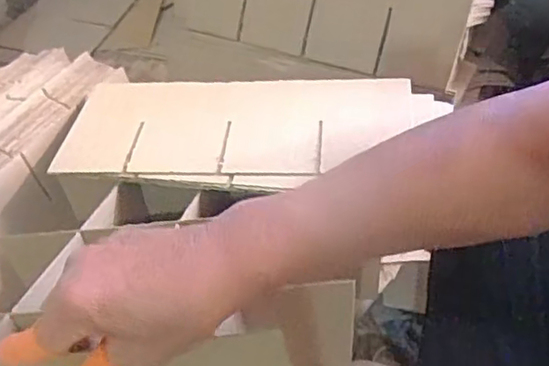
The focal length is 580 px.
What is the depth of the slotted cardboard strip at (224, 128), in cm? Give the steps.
Edge pixels: (78, 115), (451, 110)
Physical span ~ 34.3 cm
Span in the image = sqrt((451 - 78)**2 + (115 - 110)**2) = 373 px
Depth = focal length * physical span / span in the image = 580 * 34.3 / 373 = 53.3 cm
